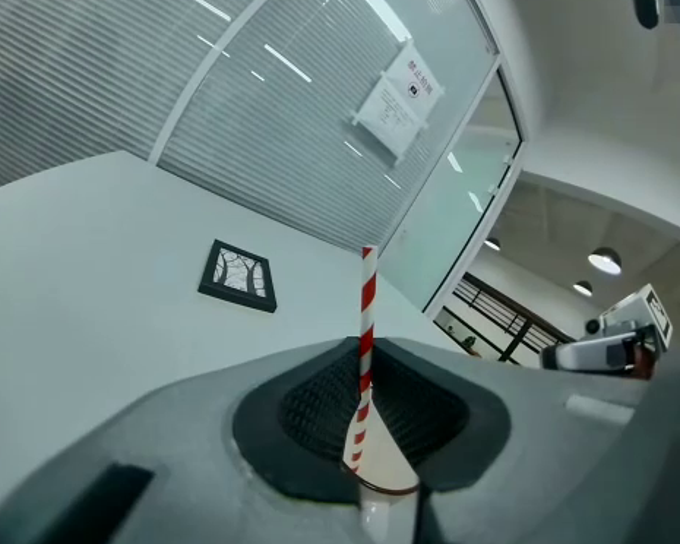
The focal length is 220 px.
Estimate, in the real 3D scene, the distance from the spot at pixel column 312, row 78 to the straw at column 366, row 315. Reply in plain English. From the spot at pixel column 312, row 78 to the straw at column 366, row 315 it is 0.87 meters.
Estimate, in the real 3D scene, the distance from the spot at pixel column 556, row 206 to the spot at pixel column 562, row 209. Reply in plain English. From the spot at pixel column 556, row 206 to the spot at pixel column 562, row 209 it is 0.14 meters.
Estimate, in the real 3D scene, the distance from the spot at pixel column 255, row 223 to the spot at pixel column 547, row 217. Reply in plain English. From the spot at pixel column 255, row 223 to the spot at pixel column 547, row 217 it is 5.73 meters.
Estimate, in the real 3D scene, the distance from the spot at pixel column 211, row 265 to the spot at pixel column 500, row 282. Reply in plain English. From the spot at pixel column 211, row 265 to the spot at pixel column 500, row 282 it is 6.56 meters.
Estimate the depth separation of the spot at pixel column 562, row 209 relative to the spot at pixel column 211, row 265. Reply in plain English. The additional distance from the camera to the spot at pixel column 562, row 209, beyond the spot at pixel column 211, row 265, is 2.73 meters.
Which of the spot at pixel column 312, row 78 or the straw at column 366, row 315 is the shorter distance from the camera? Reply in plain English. When the spot at pixel column 312, row 78 and the straw at column 366, row 315 are compared by distance to the camera, the closer is the straw at column 366, row 315.
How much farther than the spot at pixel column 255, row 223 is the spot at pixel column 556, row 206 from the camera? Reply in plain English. The distance from the camera to the spot at pixel column 556, row 206 exceeds that to the spot at pixel column 255, row 223 by 2.48 meters.
